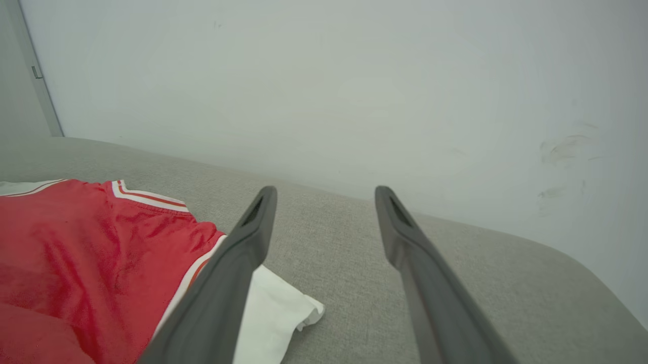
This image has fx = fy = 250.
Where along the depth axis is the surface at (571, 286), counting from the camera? 29.4 centimeters.
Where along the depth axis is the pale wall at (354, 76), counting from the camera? 50.0 centimeters.
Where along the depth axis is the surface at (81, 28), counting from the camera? 61.5 centimeters.
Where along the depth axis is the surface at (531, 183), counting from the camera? 49.7 centimeters.
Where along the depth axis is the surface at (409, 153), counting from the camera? 53.6 centimeters.
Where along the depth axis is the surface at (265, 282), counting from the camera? 22.7 centimeters.
